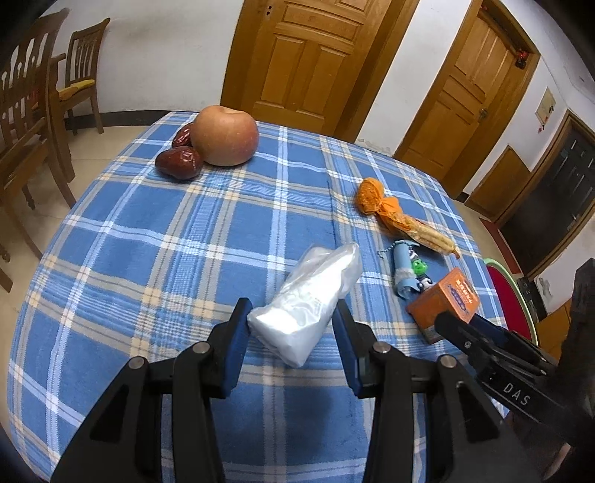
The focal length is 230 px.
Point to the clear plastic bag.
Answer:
[308, 300]

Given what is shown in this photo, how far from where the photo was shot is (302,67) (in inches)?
48.11

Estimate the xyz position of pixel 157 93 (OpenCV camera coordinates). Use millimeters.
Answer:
(-913, -1016, 1066)

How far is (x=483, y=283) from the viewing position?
0.787ft

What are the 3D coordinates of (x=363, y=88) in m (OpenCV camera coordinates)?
(0.458, -1.046, 1.206)

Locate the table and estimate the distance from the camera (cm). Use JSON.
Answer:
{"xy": [149, 242], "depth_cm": 15.1}

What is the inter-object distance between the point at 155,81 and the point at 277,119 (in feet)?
3.132

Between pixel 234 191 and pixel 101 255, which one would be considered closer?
pixel 101 255

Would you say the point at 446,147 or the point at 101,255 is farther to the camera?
the point at 446,147

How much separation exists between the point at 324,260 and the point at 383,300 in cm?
9.3

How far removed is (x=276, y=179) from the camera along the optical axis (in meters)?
0.240

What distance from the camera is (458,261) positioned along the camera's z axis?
24.9cm

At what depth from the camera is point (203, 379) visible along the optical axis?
62 millimetres

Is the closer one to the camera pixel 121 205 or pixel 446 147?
pixel 121 205

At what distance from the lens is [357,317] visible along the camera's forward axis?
162 millimetres

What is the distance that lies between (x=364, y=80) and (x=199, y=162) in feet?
5.058

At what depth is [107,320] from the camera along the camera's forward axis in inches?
4.15

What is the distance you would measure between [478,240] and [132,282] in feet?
7.426

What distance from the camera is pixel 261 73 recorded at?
125.0cm
